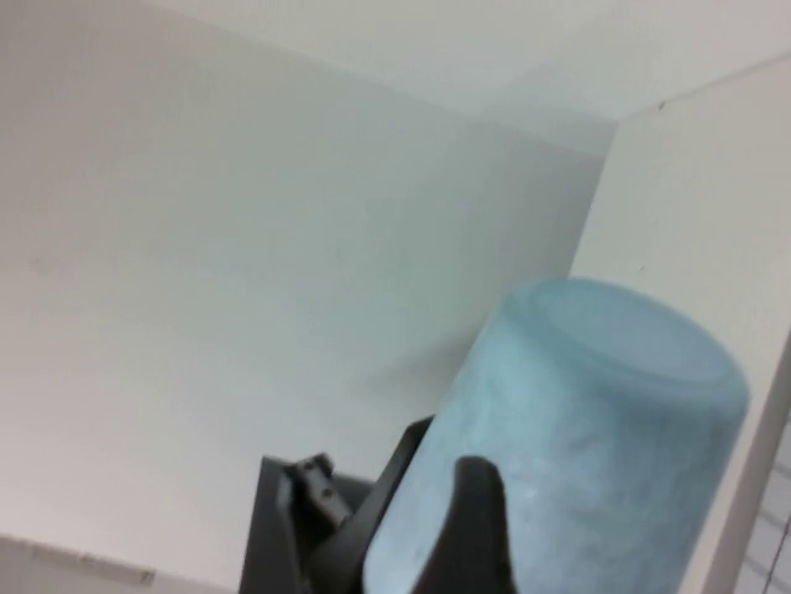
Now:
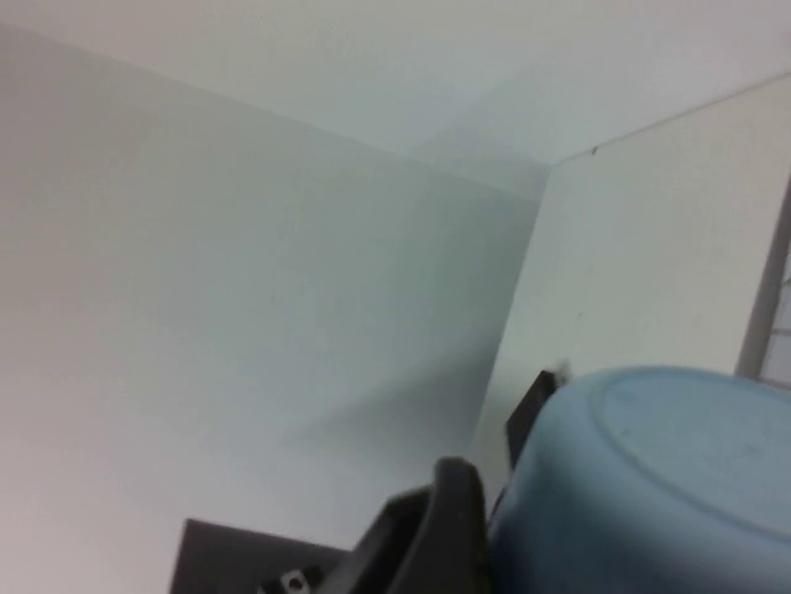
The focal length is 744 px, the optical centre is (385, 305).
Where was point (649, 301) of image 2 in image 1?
[711, 253]
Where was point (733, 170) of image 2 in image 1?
out of view
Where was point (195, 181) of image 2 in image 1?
[272, 135]
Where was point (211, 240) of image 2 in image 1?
[286, 192]
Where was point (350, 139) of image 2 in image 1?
[419, 94]
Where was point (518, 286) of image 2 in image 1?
[580, 241]
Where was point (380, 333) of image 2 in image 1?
[443, 284]
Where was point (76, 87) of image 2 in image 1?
[163, 44]
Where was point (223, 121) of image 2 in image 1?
[298, 77]
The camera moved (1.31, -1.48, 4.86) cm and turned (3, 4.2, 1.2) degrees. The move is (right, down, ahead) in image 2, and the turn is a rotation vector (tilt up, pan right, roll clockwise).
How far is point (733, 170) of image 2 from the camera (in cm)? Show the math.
Match in image 1: out of view, so can't triangulate
Depth by eye: about 67.6 cm
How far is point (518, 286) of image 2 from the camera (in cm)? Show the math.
Match in image 1: (580, 241)
Lens distortion: small
Without the rotation = (580, 241) rotated by (-3, -4.2, -1.2) degrees = (521, 277)
Parallax in y = 277 - 286 = -9 px, too small to triangulate
Depth by eye: about 110.7 cm
